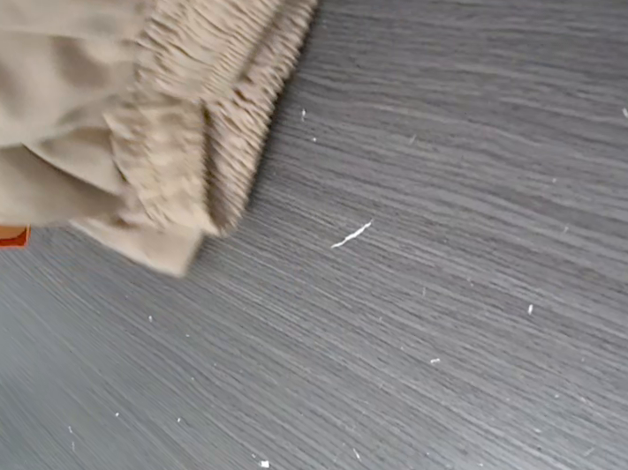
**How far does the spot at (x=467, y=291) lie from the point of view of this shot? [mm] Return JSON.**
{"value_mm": 207}

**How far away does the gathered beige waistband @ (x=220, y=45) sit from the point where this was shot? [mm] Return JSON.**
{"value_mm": 260}

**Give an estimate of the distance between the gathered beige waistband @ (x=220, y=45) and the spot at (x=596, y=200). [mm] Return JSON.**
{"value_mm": 161}

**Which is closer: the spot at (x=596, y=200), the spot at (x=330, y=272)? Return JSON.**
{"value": "spot at (x=596, y=200)"}

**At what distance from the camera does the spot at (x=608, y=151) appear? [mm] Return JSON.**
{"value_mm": 173}

